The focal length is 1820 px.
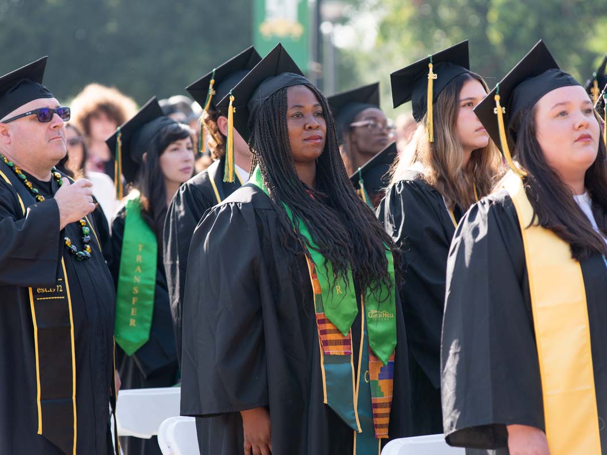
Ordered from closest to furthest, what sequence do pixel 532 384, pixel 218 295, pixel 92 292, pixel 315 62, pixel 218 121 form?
pixel 532 384
pixel 218 295
pixel 92 292
pixel 218 121
pixel 315 62

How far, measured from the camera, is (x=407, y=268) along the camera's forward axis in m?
8.37

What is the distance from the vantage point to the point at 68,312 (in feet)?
27.3

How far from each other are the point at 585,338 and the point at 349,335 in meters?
1.75

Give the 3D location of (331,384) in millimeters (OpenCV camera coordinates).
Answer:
(108, 616, 7137)

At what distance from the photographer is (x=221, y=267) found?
7.14m

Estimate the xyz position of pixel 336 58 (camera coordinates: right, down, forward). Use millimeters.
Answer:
(1062, -5409, 58280)

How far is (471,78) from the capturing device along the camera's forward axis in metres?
9.05

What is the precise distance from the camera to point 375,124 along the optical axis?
41.7 feet

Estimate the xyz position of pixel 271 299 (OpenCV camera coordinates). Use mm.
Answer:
(-127, 283, 7203)

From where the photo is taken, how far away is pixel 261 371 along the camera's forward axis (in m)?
7.14

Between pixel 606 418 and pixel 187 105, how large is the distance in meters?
12.2

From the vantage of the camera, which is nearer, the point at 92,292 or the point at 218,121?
the point at 92,292

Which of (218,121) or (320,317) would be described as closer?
(320,317)

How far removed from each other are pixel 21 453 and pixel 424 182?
2.29m

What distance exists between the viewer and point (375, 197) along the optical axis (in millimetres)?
11390

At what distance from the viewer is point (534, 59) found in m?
6.45

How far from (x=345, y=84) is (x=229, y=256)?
165 feet

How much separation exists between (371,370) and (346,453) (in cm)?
38

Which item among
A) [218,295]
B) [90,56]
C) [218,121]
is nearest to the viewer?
[218,295]

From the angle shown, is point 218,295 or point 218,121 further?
point 218,121

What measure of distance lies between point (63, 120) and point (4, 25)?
125 feet

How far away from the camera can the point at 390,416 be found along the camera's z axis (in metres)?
7.56
